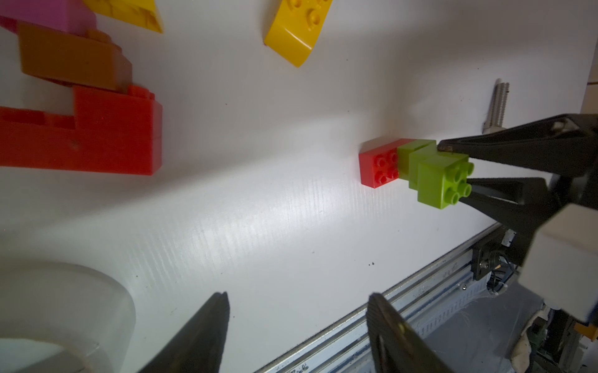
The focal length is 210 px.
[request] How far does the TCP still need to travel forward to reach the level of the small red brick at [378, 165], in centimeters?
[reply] Approximately 12.1 centimeters.
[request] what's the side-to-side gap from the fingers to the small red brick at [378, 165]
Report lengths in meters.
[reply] Right: 0.075 meters.
